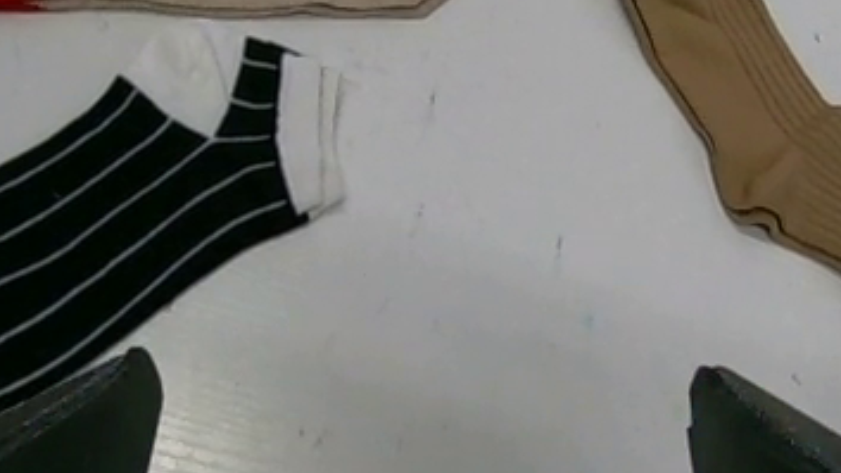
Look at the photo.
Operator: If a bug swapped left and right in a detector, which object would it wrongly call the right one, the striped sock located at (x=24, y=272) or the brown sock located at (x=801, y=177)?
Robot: the striped sock
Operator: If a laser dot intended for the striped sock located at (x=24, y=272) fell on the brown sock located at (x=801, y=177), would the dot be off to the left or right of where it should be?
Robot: right
